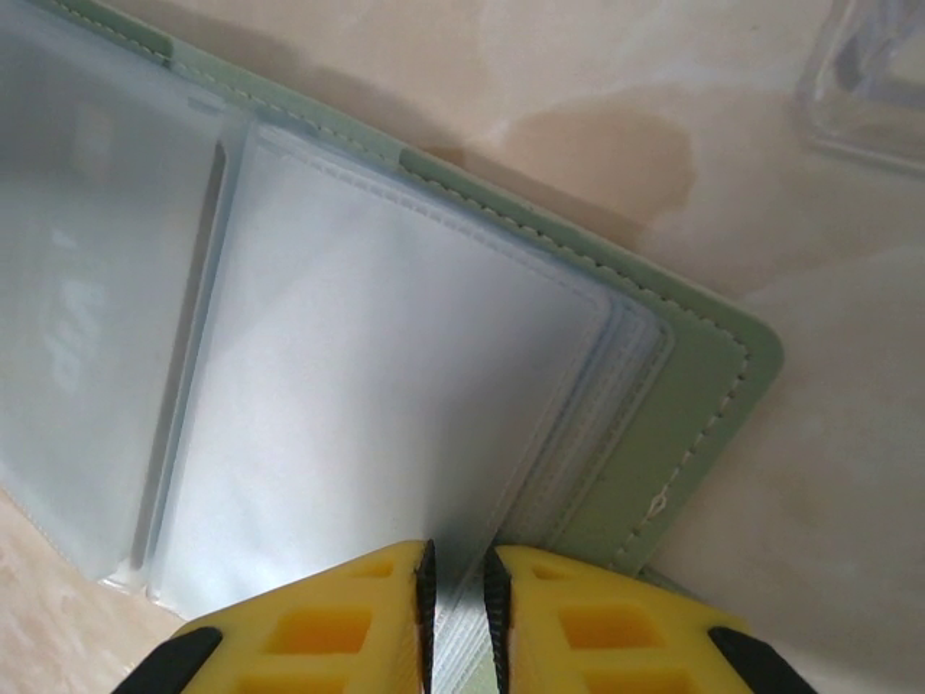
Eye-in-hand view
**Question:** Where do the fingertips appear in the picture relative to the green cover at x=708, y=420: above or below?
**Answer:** below

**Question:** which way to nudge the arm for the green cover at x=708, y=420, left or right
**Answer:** right

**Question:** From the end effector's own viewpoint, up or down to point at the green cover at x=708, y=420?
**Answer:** up

